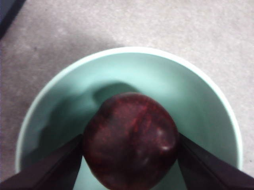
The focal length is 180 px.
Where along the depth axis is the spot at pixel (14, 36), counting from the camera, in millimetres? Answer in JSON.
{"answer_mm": 150}
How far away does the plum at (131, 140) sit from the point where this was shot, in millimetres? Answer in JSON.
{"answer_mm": 94}
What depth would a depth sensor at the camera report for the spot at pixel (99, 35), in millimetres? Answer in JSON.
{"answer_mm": 158}
